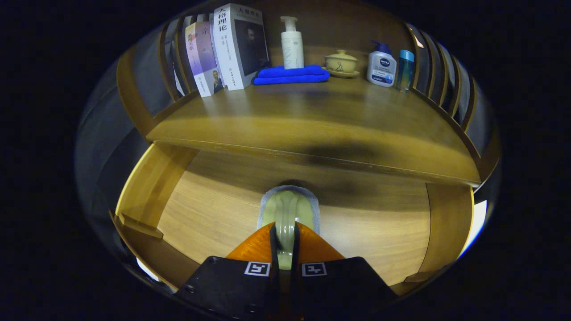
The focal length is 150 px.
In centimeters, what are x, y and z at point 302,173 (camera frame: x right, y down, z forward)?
(2.1, 1.3, 22.6)

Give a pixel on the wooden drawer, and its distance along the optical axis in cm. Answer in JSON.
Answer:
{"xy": [213, 205], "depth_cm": 20.1}

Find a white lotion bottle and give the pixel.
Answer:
(382,66)

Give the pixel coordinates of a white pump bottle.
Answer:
(292, 44)

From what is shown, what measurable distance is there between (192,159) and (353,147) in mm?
307

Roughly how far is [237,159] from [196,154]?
112 millimetres

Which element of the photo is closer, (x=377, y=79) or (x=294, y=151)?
(x=294, y=151)

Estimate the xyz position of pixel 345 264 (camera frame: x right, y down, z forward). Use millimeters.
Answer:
(32, 63, 60)

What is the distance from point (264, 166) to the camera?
0.798ft

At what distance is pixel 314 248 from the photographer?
0.09 metres

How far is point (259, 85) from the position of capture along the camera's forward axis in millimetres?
226

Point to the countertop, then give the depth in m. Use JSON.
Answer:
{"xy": [312, 116], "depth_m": 0.140}

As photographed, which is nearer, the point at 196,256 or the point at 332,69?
the point at 196,256

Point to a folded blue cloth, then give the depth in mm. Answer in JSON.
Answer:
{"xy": [291, 75], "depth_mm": 207}

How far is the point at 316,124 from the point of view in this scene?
131 mm

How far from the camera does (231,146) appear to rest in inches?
4.72

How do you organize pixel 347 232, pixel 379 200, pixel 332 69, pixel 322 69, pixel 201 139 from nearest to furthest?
pixel 201 139, pixel 347 232, pixel 379 200, pixel 322 69, pixel 332 69

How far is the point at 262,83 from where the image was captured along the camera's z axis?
0.22 m

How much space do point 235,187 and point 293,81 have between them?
0.23 meters

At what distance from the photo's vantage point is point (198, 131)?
0.14 m

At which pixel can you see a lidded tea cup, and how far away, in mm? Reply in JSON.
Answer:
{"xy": [341, 62], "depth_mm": 203}

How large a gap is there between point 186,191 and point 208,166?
7.2 cm

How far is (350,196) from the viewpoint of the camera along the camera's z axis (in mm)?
190
